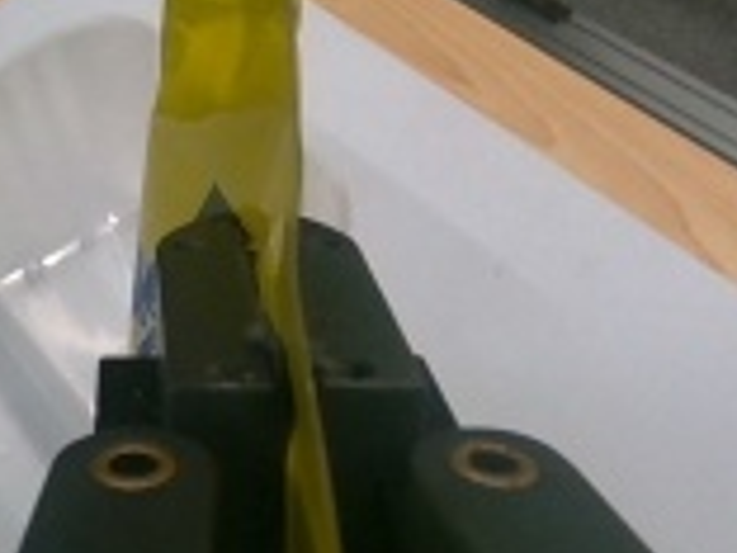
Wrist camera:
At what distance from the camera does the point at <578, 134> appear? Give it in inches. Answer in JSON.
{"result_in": 18.2}
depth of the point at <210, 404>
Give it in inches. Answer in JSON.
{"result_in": 3.1}
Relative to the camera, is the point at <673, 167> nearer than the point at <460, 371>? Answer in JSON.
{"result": false}
